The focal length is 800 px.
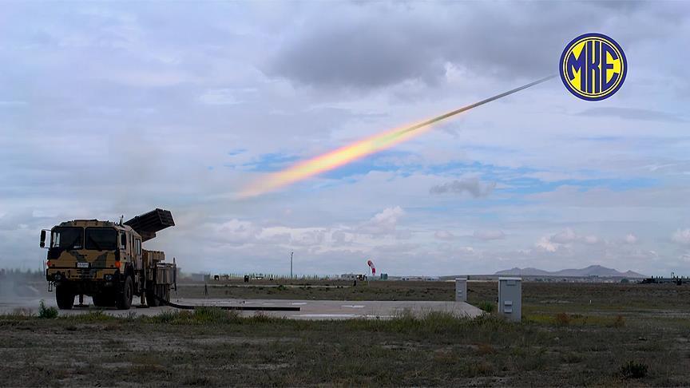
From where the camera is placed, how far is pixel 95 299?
113ft

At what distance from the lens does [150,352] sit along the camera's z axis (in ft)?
56.2

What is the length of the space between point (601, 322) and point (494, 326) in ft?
24.8

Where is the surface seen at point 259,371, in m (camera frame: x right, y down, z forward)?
(-1.56, 3.27, 14.62)

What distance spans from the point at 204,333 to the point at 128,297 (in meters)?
11.8

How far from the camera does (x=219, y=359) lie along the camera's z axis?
53.5ft

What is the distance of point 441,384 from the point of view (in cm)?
1365

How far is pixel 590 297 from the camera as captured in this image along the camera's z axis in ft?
227

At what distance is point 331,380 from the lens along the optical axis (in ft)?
44.7

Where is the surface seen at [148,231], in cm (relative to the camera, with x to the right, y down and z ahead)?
(-928, 180, 3766)

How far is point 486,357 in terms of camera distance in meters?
17.3

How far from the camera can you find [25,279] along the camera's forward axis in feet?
169

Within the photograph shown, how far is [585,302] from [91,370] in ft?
159

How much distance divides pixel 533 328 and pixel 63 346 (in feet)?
44.8

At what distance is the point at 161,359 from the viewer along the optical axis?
16.0m

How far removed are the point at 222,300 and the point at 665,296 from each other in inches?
1943

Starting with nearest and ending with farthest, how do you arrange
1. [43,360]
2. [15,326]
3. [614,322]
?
1. [43,360]
2. [15,326]
3. [614,322]

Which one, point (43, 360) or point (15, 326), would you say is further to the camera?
point (15, 326)

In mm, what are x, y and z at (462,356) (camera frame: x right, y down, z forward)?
(2575, 3553, 17391)

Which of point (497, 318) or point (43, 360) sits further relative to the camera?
point (497, 318)

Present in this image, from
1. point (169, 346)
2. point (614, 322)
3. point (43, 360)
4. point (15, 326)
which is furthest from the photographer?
point (614, 322)

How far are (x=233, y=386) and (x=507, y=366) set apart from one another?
5.74 metres
